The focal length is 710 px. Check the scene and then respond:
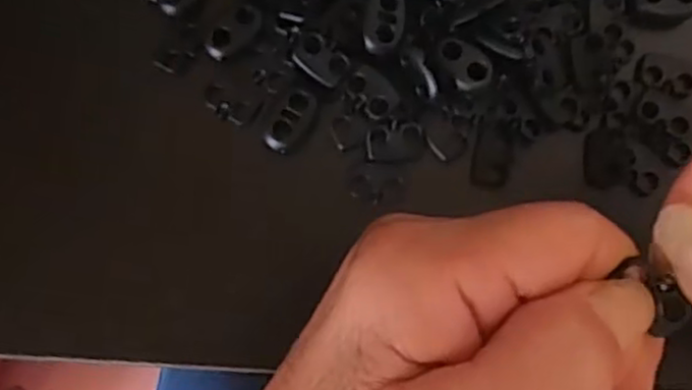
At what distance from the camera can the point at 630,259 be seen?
160mm

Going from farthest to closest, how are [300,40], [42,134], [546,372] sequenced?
[42,134], [300,40], [546,372]

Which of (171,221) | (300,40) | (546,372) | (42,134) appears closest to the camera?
(546,372)

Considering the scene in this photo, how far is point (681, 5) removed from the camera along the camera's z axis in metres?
0.231

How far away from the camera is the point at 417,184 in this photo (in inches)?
8.99

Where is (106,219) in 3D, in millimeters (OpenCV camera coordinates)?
(-189, 19, 556)

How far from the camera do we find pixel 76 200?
53.3 cm

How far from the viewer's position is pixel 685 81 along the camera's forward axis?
0.232 meters

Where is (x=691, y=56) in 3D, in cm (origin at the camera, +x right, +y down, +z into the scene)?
(11.2, -4.5, 23.5)

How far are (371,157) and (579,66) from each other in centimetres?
7.2

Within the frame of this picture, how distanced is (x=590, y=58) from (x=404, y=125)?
0.063 metres

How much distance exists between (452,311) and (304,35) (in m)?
0.110

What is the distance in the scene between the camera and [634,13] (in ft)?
0.766

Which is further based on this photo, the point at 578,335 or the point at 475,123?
the point at 475,123

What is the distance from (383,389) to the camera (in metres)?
0.144

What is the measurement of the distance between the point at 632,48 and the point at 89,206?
428 mm

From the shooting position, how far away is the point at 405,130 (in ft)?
0.734

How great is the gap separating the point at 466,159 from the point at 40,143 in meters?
0.372

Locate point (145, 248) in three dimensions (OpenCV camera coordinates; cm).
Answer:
(-16.5, 4.4, 58.3)

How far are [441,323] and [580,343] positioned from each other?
0.027 meters

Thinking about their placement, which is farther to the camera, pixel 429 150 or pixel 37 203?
pixel 37 203

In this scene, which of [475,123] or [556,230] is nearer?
[556,230]

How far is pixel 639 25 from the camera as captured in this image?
0.766ft
